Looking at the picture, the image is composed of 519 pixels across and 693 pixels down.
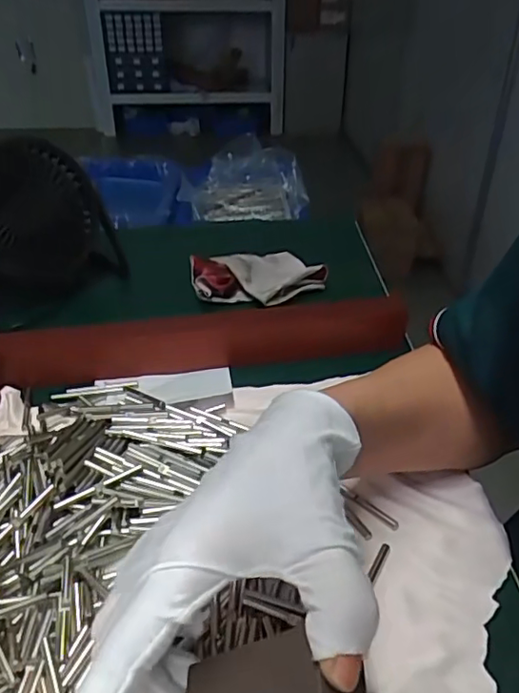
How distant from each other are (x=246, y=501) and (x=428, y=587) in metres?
0.140

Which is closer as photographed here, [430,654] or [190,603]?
[190,603]

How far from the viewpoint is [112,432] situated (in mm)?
380

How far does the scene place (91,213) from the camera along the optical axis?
1.876 feet

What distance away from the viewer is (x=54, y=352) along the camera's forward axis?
437mm

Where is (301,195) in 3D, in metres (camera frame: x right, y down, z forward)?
(0.095, -0.340, 1.319)

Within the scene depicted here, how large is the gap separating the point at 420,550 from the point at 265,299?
271mm

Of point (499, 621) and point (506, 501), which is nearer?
point (499, 621)

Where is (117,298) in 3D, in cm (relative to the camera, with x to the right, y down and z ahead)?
(-15.1, -5.1, 61.8)

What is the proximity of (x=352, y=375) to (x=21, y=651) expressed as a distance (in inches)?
11.10

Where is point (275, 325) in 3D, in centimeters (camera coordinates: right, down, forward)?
(1.3, -1.6, 45.5)

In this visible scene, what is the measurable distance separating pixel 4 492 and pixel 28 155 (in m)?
0.331

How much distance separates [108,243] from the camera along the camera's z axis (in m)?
0.600

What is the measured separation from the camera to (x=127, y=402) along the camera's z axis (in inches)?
15.85

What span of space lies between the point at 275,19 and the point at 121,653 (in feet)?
5.927

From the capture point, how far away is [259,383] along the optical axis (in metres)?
0.442

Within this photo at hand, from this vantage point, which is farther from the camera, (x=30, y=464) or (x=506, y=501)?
(x=506, y=501)

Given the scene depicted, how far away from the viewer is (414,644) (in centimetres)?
27.2

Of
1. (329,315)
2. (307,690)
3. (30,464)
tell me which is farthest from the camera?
(329,315)

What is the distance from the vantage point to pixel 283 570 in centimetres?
20.4

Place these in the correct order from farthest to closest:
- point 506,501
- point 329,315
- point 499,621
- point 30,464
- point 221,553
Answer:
1. point 329,315
2. point 506,501
3. point 30,464
4. point 499,621
5. point 221,553

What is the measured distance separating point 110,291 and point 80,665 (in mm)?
410

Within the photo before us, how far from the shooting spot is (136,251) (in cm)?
62.7
